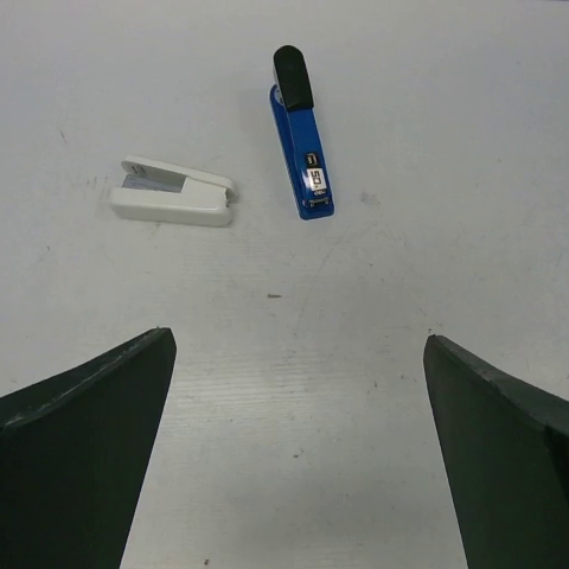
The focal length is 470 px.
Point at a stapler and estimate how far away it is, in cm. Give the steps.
Location: (300, 138)
Edge pixels: (280, 47), (315, 218)
Size in pixels = sqrt((315 - 280)^2 + (218 - 47)^2) = 175 px
Real size ≈ 15.3 cm
Depth = focal length * real size / size in pixels = 470 * 15.3 / 175 = 41.1 cm
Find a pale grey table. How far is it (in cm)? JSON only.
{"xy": [552, 215], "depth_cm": 44.3}
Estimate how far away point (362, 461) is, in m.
0.364
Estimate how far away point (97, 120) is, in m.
0.445
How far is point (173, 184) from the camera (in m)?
0.407
